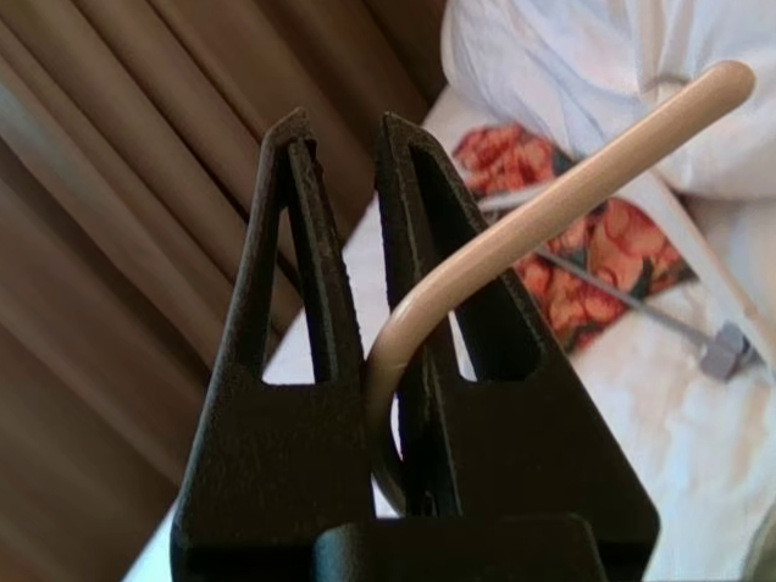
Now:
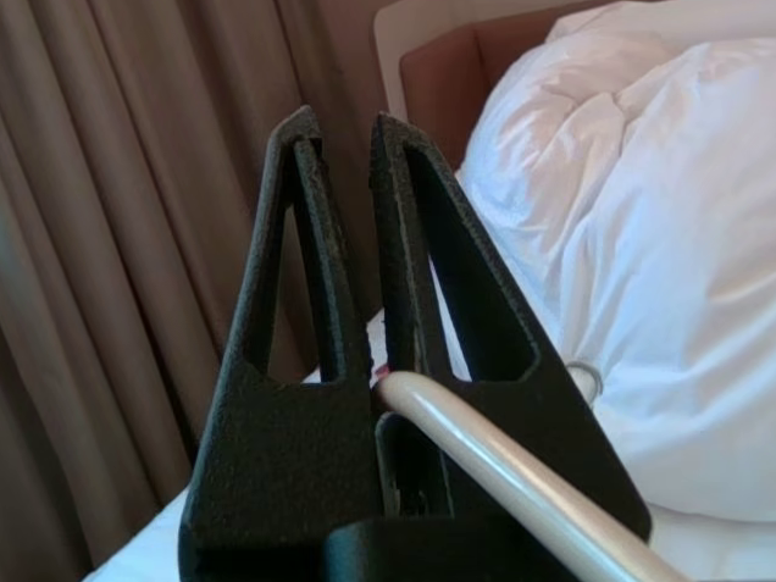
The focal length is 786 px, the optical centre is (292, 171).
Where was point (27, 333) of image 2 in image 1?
[105, 221]
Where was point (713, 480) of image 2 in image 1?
out of view
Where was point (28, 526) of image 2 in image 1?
[170, 391]
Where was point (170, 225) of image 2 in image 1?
[207, 75]
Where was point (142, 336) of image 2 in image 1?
[215, 191]
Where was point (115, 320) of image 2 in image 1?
[184, 183]
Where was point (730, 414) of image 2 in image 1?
out of view
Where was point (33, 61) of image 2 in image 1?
out of view
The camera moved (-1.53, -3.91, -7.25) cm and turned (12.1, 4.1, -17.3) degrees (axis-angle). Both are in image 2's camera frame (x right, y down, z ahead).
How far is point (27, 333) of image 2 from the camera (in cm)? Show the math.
In image 1: (105, 221)
Lens distortion: small
With the camera's turn undone = (105, 221) rotated by (-12.1, -4.1, 17.3) degrees = (6, 322)
Disparity in x = 6 - 27 = -21 px
Pixels from centre = 6 - 292 = -286 px
Depth = (focal length * move right - pixels from centre * move ahead) / disparity = (786 * (-1.53) - (-286) * (-7.25)) / (-21) = (-1202.58 - 2073.5) / (-21) = -3276.08 / (-21) = 156.0 cm
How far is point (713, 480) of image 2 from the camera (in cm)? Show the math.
In image 1: out of view, so can't triangulate
Depth by eye: about 79.0 cm
